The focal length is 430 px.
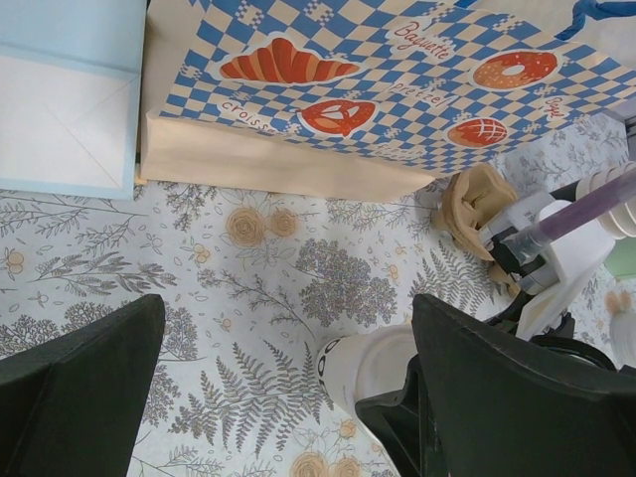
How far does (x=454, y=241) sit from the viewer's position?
548mm

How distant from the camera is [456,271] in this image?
54.0 centimetres

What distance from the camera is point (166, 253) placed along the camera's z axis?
369 millimetres

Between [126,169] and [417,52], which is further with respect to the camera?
[126,169]

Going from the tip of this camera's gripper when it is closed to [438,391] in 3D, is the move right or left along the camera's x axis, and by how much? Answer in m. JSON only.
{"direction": "right", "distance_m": 0.045}

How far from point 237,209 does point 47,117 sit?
0.175 m

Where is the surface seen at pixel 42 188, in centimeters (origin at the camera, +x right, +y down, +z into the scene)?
(-22.0, -4.0, 32.7)

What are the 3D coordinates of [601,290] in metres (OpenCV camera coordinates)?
(0.443, 0.082, 0.685)

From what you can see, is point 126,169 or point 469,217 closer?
point 126,169

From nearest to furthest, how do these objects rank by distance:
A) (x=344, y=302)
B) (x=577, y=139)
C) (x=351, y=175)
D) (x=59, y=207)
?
(x=59, y=207)
(x=351, y=175)
(x=344, y=302)
(x=577, y=139)

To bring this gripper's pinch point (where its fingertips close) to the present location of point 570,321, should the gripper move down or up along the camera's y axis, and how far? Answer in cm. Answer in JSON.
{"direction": "down", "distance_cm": 2.5}

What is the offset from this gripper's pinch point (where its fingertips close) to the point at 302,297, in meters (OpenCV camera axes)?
(-0.006, 0.039, 0.278)

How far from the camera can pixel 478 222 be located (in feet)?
1.802

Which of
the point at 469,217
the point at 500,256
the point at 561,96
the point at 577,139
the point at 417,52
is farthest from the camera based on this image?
the point at 577,139

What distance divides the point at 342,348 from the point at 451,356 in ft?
0.876

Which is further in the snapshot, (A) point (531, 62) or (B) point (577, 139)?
(B) point (577, 139)

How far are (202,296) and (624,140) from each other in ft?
2.796

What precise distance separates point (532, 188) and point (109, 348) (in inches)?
26.56

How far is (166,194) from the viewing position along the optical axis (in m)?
0.381

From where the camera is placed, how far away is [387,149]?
344mm

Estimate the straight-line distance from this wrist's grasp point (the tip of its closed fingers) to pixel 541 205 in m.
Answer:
0.137

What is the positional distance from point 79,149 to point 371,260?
0.305 m

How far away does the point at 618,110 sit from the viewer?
0.847 metres

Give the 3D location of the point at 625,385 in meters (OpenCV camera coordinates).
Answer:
(0.048, 0.023, 0.068)

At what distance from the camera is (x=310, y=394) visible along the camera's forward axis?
1.338ft

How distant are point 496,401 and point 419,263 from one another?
430 mm

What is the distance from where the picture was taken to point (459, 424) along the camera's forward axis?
0.110 metres
